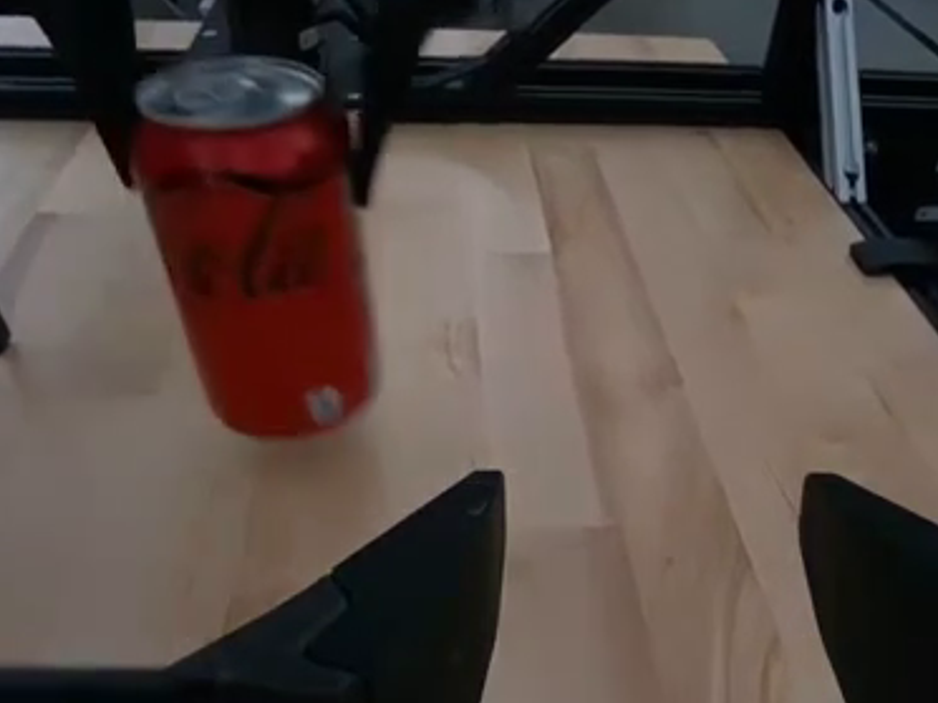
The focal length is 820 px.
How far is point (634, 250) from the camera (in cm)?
46.3
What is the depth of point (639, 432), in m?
0.35
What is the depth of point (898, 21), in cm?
336.0
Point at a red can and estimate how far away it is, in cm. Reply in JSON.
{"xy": [240, 152], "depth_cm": 22.8}
